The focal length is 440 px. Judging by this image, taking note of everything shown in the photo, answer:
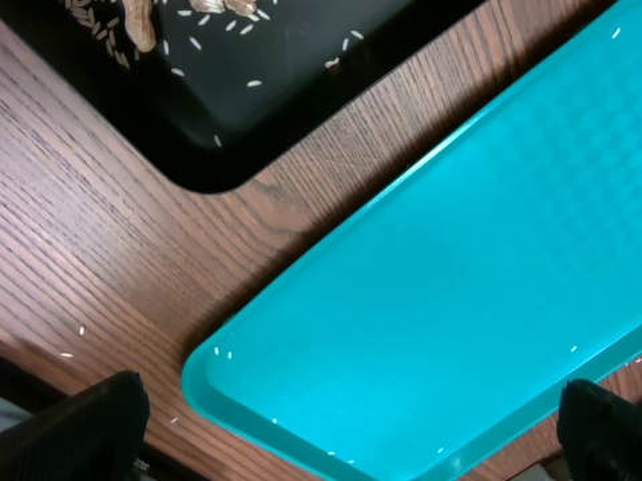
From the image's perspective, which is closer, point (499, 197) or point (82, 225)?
point (82, 225)

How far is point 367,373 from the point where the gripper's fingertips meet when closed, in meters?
0.26

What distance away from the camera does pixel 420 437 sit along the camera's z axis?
0.40m

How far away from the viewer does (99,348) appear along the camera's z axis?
0.961 feet

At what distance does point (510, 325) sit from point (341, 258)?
6.39 inches

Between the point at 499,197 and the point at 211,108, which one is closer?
the point at 211,108

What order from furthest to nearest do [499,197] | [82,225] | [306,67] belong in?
[499,197], [82,225], [306,67]

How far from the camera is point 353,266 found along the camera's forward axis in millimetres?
291

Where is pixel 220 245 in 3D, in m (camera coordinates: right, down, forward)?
(-0.061, 0.003, 0.271)

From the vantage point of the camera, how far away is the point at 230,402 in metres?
0.33

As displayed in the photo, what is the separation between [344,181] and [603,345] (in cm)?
30.2

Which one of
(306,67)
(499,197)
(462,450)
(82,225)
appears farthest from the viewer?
(462,450)

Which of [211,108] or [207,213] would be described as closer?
[211,108]

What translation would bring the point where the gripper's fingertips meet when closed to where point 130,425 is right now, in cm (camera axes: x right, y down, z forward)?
(-4.6, 0.4, -0.3)

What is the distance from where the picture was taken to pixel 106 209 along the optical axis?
0.816 ft

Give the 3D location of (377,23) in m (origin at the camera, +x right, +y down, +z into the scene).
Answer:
(0.029, -0.111, 0.219)

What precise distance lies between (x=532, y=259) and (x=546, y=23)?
0.531 ft

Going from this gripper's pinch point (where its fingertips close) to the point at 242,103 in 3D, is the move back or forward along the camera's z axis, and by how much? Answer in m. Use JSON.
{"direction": "forward", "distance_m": 0.133}

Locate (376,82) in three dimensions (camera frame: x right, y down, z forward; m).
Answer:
(0.027, -0.077, 0.209)

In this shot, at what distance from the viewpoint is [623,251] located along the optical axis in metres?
0.33

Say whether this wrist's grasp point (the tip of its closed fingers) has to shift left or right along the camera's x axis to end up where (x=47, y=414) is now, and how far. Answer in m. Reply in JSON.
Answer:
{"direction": "left", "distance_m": 0.051}

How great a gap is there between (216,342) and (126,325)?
5.7 centimetres

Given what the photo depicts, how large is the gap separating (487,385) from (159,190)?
1.024ft

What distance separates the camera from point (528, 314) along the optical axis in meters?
0.34

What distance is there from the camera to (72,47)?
19.7 centimetres

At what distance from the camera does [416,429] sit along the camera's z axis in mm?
389

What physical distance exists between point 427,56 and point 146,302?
0.734 ft
